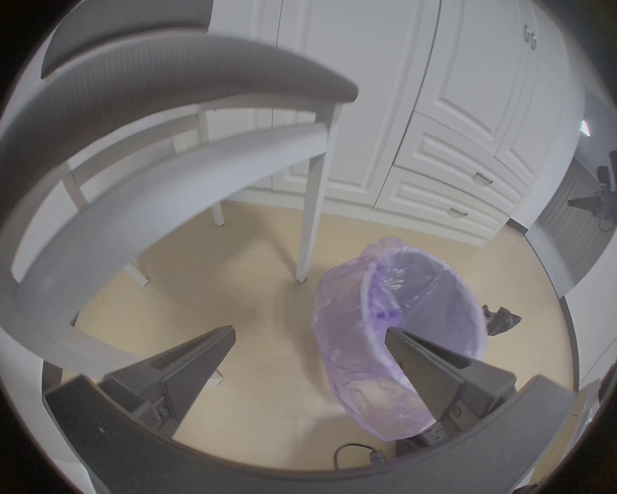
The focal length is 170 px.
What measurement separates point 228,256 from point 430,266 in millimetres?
522

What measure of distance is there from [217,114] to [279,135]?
0.506 m

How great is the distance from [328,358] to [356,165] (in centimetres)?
54.2

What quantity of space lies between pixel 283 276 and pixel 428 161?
604 mm

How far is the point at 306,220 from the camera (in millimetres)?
306

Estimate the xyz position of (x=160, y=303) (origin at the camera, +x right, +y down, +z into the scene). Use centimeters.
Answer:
(-41.1, 15.5, 35.6)

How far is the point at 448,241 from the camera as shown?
2.269ft

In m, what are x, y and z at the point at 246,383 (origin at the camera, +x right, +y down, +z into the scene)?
(-0.133, 0.292, 0.284)

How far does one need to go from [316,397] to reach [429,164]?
2.433 feet

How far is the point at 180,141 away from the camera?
1.503ft

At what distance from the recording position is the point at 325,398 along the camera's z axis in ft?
0.921

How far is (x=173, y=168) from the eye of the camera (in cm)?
6.7

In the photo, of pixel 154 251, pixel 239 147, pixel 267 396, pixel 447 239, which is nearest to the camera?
pixel 239 147

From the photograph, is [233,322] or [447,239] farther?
[447,239]

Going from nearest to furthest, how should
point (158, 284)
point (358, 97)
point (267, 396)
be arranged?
point (267, 396), point (358, 97), point (158, 284)

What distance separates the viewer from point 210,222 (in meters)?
0.579

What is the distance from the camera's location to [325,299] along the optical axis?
0.225 m

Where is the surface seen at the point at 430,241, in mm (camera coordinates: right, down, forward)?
(567, -30, 668)

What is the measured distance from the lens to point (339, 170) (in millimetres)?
533

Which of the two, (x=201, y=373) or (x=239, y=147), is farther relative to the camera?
(x=239, y=147)

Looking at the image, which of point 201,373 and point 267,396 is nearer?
point 201,373

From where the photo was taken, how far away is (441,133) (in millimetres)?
366

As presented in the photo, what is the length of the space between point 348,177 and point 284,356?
0.567 m
